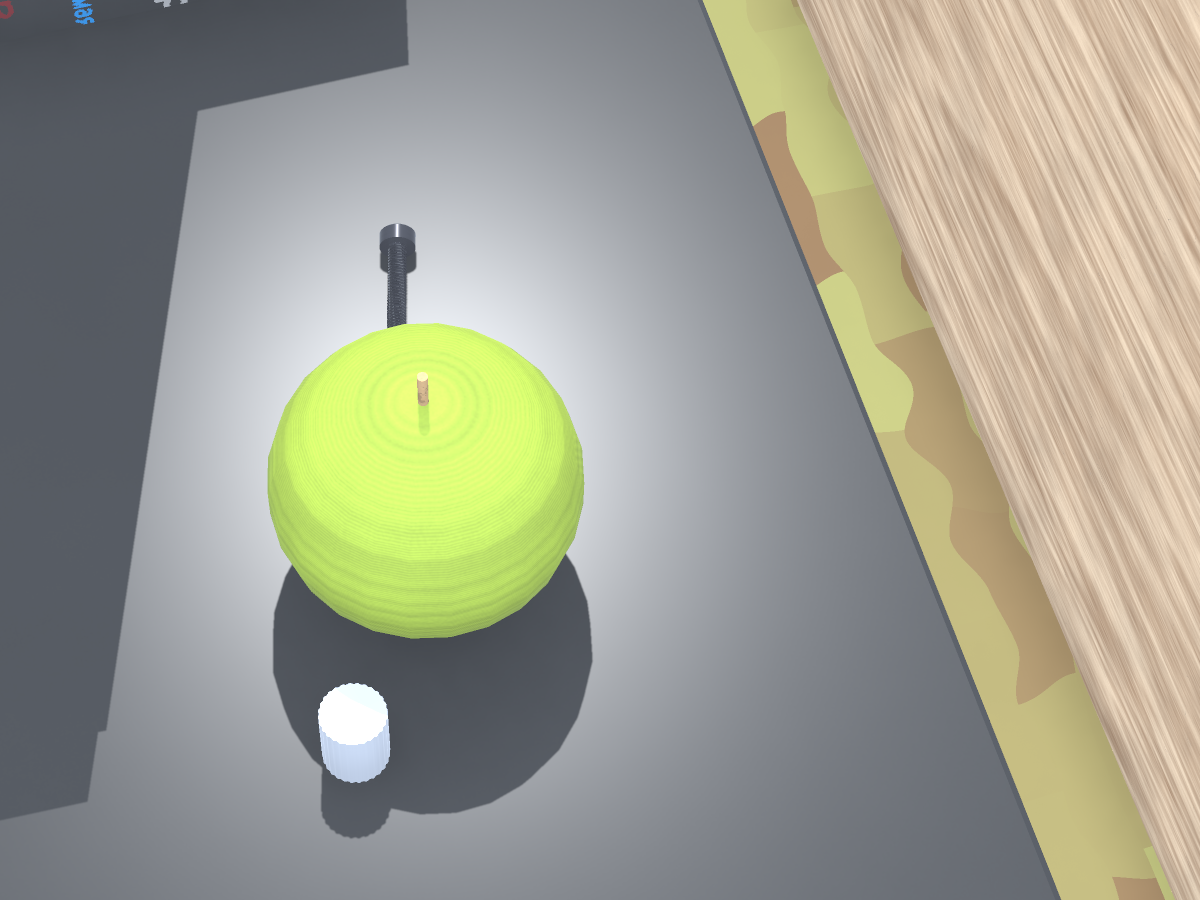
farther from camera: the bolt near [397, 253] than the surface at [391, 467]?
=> yep
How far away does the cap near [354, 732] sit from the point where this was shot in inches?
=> ~26.8 inches
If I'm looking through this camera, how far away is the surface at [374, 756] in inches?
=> ~27.1 inches
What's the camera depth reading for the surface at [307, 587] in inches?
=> ~28.5 inches
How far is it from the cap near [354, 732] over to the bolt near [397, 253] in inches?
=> ~5.8 inches
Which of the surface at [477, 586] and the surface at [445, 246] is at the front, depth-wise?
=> the surface at [477, 586]
